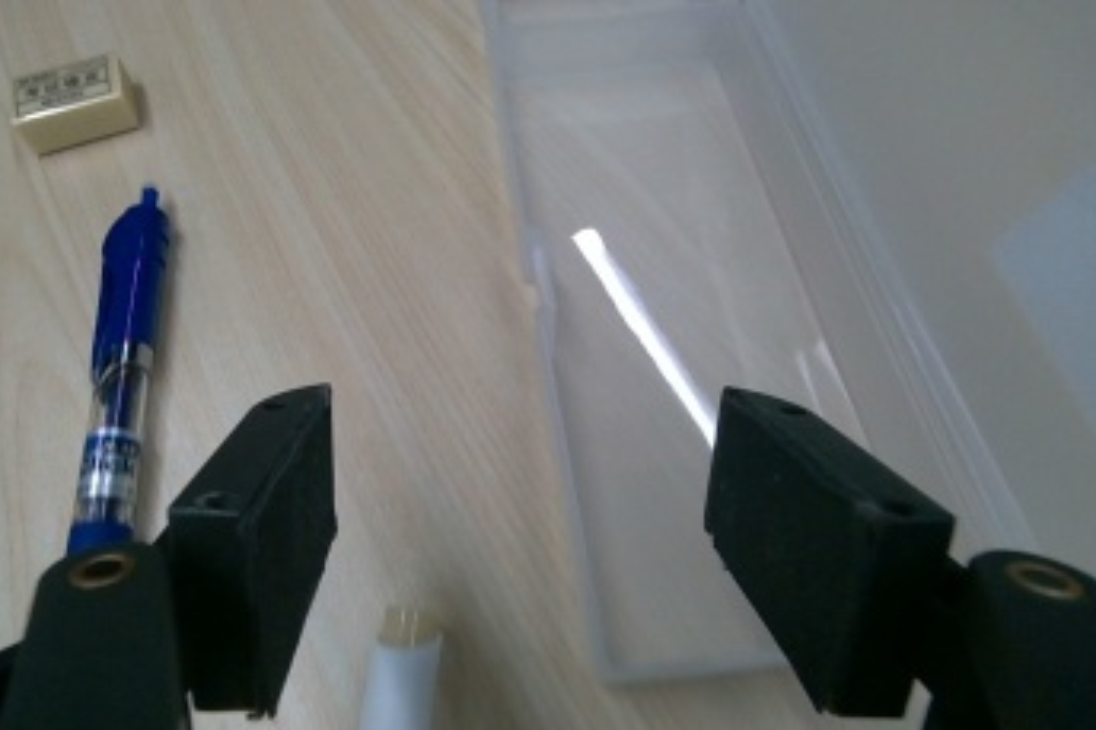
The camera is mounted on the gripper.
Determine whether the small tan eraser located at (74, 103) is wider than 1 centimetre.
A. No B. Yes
B
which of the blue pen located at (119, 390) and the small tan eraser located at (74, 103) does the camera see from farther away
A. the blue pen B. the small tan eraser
B
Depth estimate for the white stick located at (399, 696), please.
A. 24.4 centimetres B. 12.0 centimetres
B
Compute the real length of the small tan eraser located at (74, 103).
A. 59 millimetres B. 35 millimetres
B
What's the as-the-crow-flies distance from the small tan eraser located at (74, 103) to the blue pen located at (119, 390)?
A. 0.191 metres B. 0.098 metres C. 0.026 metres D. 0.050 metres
B
